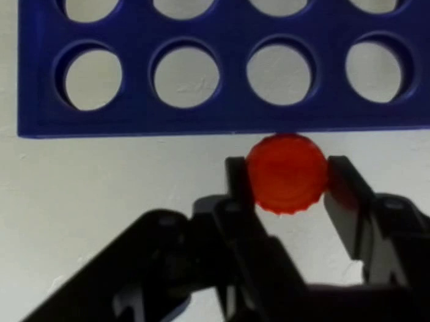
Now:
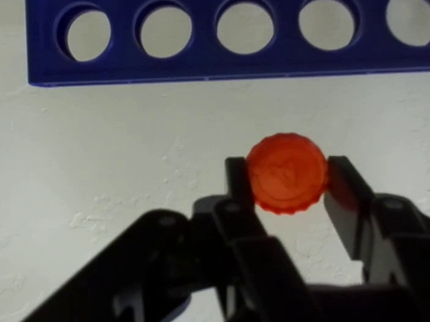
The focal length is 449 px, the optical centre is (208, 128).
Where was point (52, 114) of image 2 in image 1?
[31, 161]
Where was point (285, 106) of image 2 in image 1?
hidden
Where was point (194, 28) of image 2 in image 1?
[222, 73]
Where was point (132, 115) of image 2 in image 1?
[123, 163]
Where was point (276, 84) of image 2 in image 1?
hidden
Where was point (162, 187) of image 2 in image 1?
hidden
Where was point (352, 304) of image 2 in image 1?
on the gripper
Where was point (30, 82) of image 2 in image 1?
[20, 133]
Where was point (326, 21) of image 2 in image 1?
hidden
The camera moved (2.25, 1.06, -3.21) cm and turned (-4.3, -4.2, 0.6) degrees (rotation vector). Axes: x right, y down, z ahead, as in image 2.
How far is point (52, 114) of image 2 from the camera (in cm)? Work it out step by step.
Match in image 1: (31, 161)
Lens distortion: small
With the camera's turn undone = (31, 161) rotated by (4.3, 4.2, -0.6) degrees = (69, 128)
Shift in x = 69 - 52 = 17 px
Pixels from centre = 69 - 208 = -139 px
Depth = (focal length * move right - pixels from centre * move ahead) / shift = (449 * 2.25 - (-139) * (-3.21)) / 17 = (1010.25 - 446.19) / 17 = 564.06 / 17 = 33.2 cm
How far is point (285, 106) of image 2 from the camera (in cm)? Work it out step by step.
Match in image 1: hidden, so can't triangulate
Estimated depth ≈ 34.3 cm
